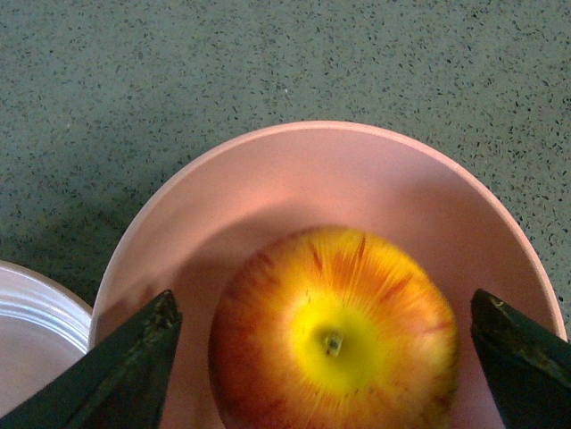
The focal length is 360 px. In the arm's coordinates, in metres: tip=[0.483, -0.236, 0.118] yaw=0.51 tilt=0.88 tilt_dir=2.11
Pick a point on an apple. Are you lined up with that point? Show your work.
Apple: at (335, 338)
Spot straight below the gripper: (316, 294)
Error right in the image ≈ 0.003 m
Error up in the image ≈ -0.012 m
Image right, in the arm's axes = (cos(yaw), sin(yaw)) = (cos(0.51), sin(0.51)) = (0.873, 0.488)
Image up, in the arm's axes = (-sin(yaw), cos(yaw)) = (-0.488, 0.873)
Move = error right × image right + error up × image up = 0.003 × (0.873, 0.488) + (-0.012) × (-0.488, 0.873) = (0.008, -0.009) m
New position = tip + move = (0.483, -0.236) + (0.008, -0.009) = (0.491, -0.245) m
Length of the move = √(0.008² + (-0.009)²) = 0.012 m
Lined up (within 0.02 m)? 0.012 < 0.02, so yes
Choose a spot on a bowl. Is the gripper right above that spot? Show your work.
Bowl: at (294, 179)
Spot straight below the gripper: (316, 294)
Error right in the image ≈ -0.006 m
Error up in the image ≈ 0.045 m
Image right, in the arm's axes = (cos(yaw), sin(yaw)) = (cos(0.51), sin(0.51)) = (0.873, 0.488)
Image up, in the arm's axes = (-sin(yaw), cos(yaw)) = (-0.488, 0.873)
Move = error right × image right + error up × image up = -0.006 × (0.873, 0.488) + 0.045 × (-0.488, 0.873) = (-0.027, 0.036) m
New position = tip + move = (0.483, -0.236) + (-0.027, 0.036) = (0.456, -0.200) m
Length of the move = √((-0.027)² + 0.036²) = 0.045 m
Lined up (within 0.02 m)? 0.045 ≥ 0.02, so no
